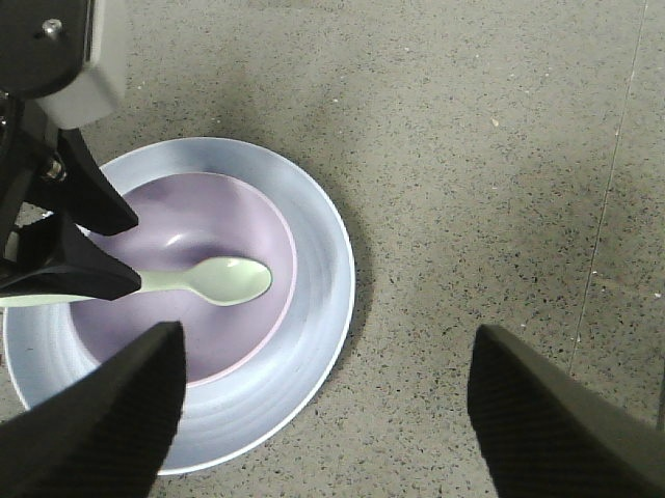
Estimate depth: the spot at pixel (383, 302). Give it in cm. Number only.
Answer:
35.1
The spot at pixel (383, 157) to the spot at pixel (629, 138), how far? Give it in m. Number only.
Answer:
0.192
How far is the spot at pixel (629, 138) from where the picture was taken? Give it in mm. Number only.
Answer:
404
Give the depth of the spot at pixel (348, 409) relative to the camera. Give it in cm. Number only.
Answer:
32.1
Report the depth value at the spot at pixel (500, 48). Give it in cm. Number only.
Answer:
45.3
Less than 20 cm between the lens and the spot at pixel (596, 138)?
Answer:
no
